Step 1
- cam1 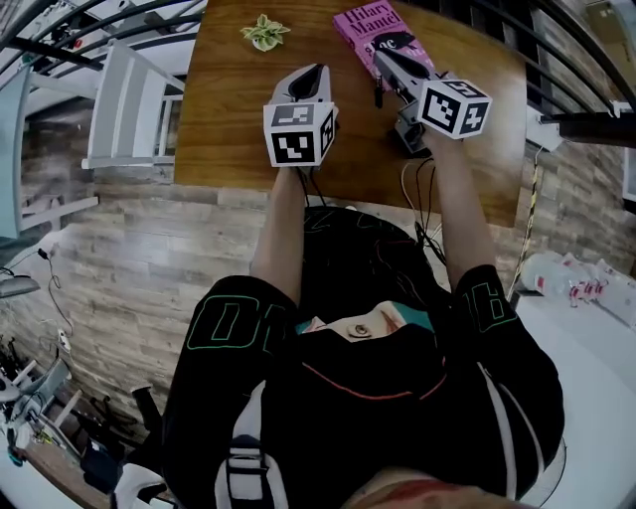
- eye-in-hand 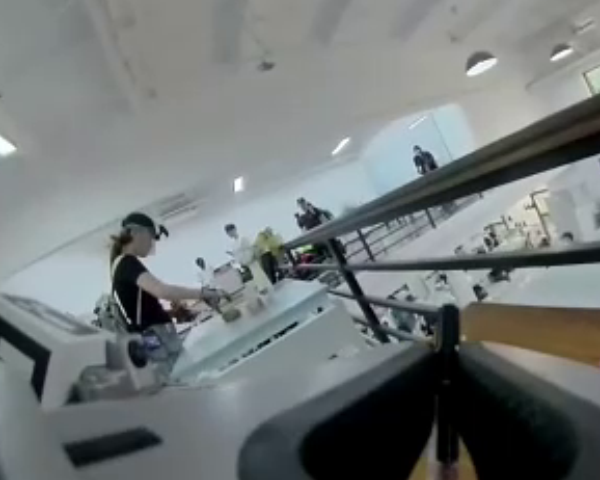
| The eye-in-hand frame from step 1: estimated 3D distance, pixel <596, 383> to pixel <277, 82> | 4.91 m |
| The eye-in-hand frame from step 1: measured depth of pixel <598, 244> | 0.34 m |
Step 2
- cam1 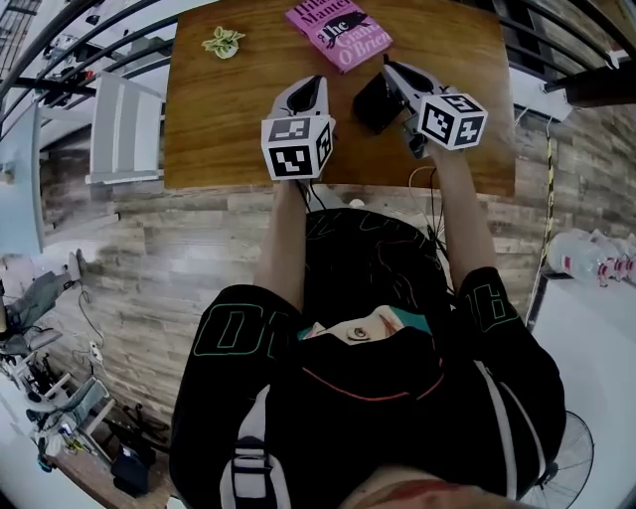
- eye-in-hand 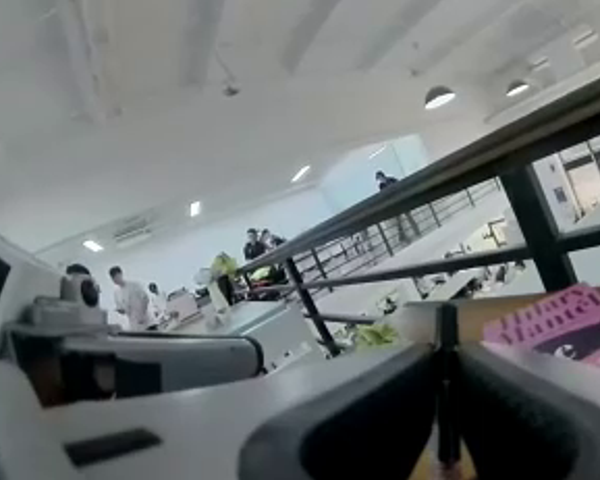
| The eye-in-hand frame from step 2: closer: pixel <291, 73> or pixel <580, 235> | pixel <580, 235> |
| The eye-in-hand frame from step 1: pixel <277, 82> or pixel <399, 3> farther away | pixel <277, 82> |
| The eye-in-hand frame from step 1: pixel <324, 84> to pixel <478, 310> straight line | 4.69 m |
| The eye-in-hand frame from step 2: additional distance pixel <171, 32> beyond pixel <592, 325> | 3.00 m |
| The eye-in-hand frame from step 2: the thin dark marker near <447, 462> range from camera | 0.10 m |
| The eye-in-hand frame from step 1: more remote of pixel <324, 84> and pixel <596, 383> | pixel <324, 84> |
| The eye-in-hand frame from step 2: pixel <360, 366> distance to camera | 0.09 m |
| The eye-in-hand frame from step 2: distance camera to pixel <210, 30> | 3.34 m |
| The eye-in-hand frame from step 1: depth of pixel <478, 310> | 0.54 m |
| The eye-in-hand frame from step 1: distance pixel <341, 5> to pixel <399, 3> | 0.87 m |
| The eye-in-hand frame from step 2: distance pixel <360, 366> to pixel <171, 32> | 4.14 m |
